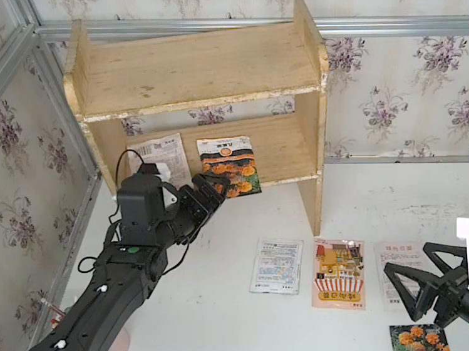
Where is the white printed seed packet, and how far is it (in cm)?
(278, 261), 102.7 cm
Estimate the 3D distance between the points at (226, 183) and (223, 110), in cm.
39.8
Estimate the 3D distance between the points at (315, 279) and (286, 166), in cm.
25.7
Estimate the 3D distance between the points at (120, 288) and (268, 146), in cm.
48.9
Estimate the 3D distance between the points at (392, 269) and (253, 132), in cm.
50.9
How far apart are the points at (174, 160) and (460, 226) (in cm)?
59.5
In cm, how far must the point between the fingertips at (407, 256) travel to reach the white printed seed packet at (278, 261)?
43.3
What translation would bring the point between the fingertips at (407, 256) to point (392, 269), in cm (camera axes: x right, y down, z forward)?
-3.0, 1.2, -4.2
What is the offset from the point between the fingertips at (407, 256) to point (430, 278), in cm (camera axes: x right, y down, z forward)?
0.5, 1.5, -9.6
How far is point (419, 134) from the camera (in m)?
1.224
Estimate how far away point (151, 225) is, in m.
0.660
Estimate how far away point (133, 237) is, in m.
0.658
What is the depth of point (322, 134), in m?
0.834
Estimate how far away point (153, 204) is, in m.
0.661
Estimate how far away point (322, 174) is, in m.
0.916
